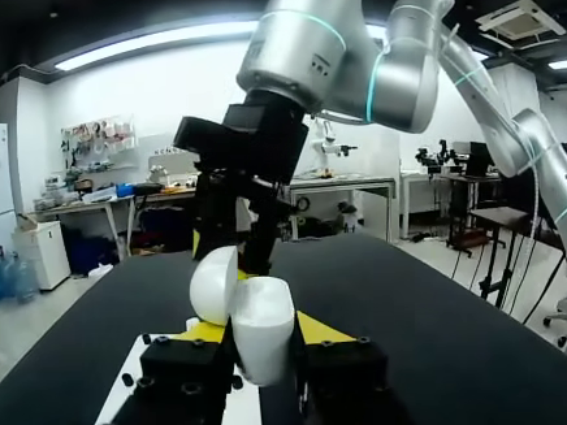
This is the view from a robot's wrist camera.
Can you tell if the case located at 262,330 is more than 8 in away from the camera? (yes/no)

no

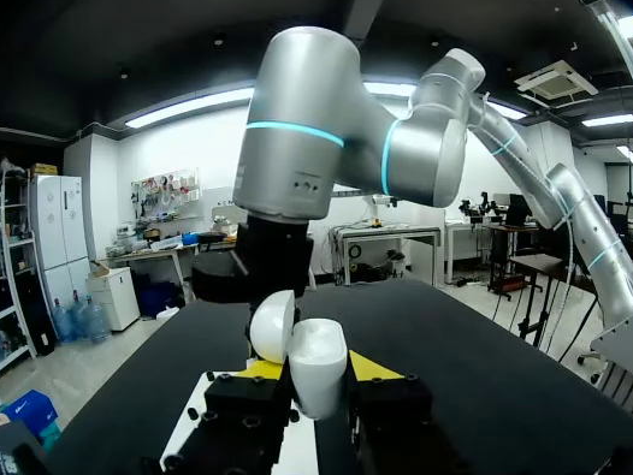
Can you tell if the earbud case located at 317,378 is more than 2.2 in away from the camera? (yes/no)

yes

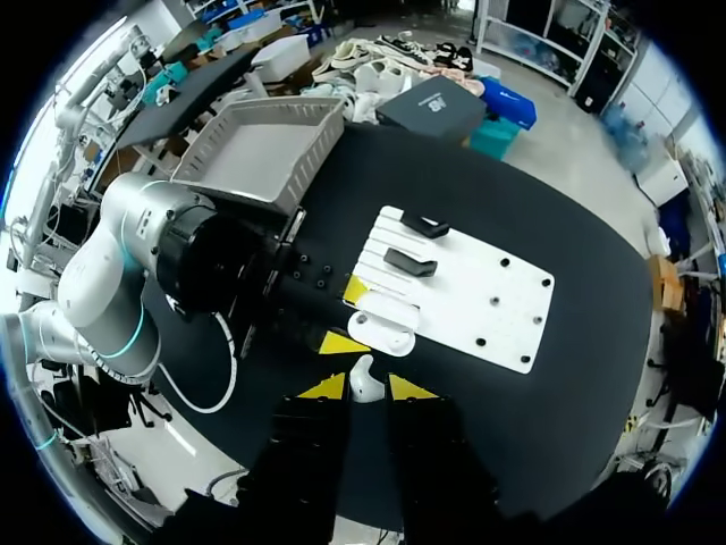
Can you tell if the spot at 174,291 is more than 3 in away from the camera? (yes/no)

yes

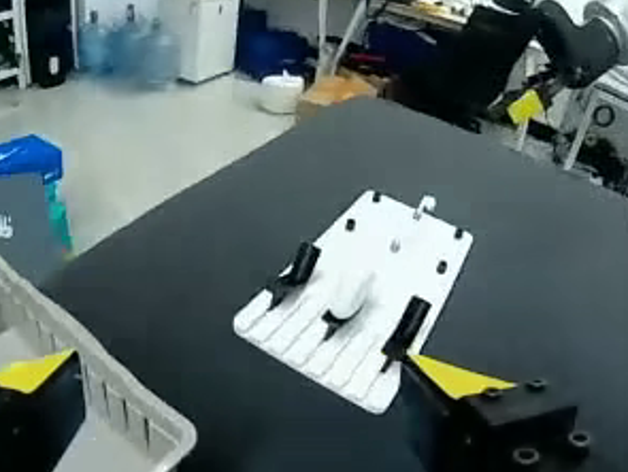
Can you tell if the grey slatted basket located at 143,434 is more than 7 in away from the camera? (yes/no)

yes

